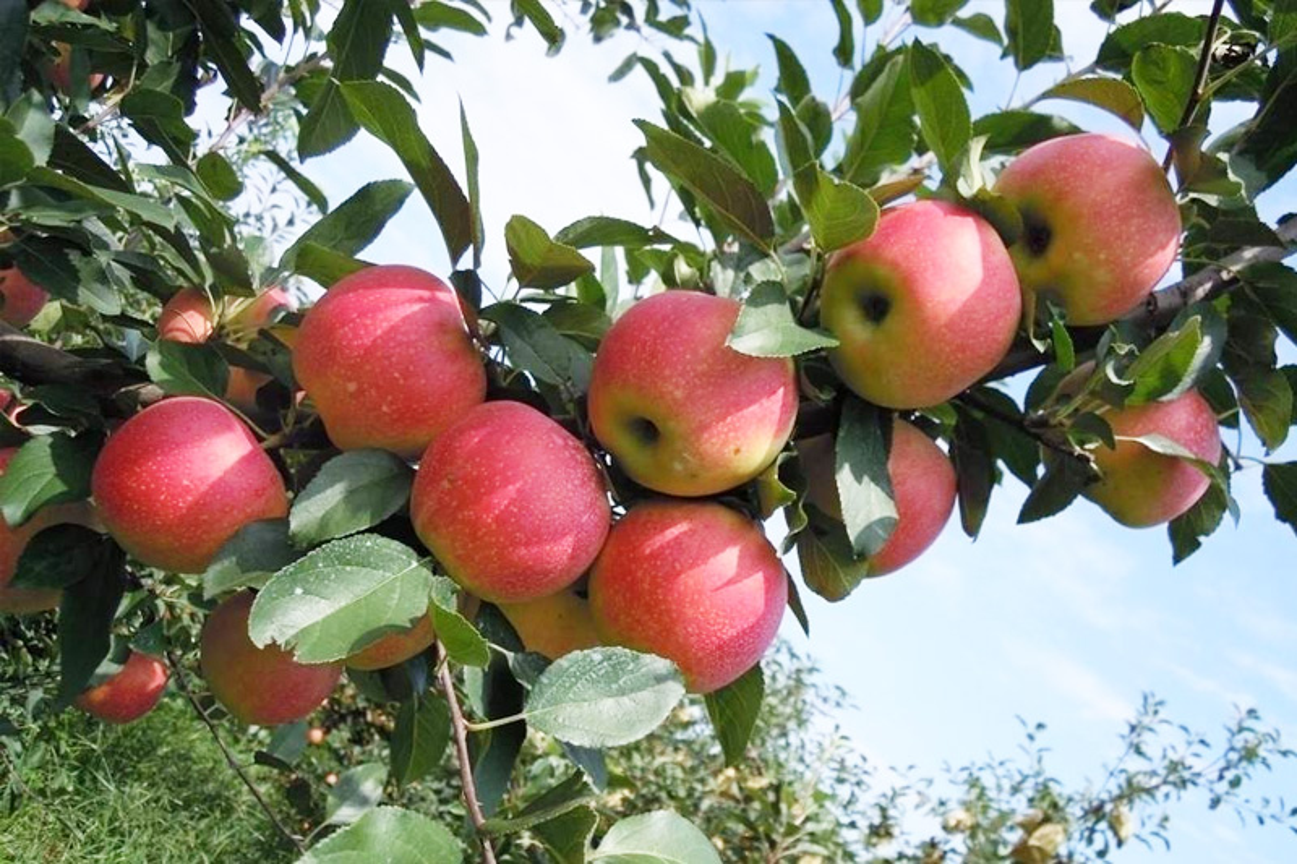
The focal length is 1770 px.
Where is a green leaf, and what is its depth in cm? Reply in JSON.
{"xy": [342, 598], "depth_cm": 63.9}
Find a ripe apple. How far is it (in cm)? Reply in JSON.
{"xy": [688, 397], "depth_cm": 68.3}
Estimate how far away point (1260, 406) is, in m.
0.787
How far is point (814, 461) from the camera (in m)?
0.752
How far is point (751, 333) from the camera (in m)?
0.658
